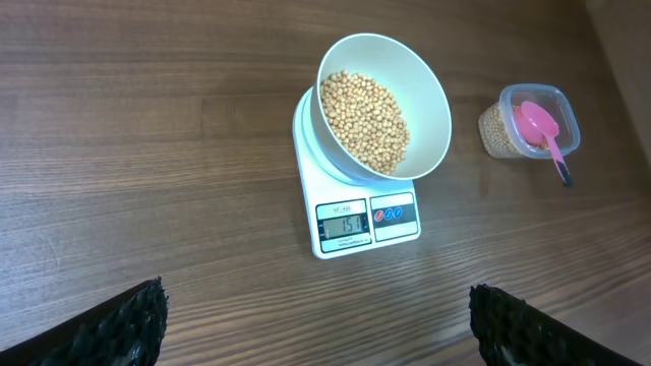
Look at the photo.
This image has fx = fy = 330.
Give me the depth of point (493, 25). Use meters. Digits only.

0.642

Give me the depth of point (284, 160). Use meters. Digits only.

0.396

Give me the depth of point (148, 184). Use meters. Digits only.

0.330

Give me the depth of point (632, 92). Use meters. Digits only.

0.771

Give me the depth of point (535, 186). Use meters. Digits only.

0.571

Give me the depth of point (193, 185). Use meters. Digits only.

0.347

